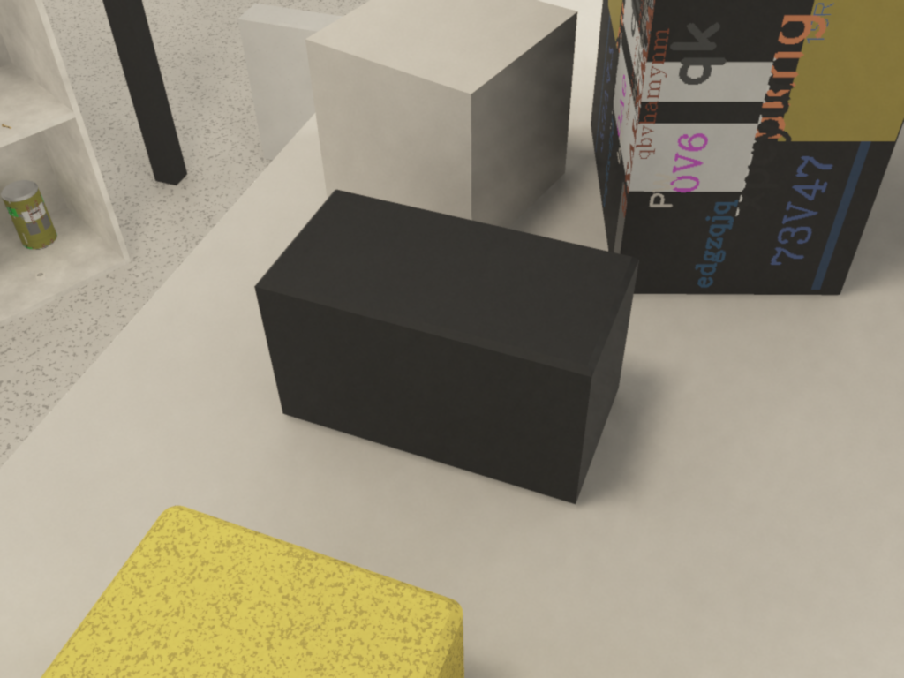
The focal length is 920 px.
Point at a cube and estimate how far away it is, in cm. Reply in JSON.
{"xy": [446, 103], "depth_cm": 26.2}
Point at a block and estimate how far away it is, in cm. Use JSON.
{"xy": [450, 338], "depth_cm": 20.4}
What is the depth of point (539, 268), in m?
0.22
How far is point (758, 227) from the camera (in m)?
0.27
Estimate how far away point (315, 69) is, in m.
0.28
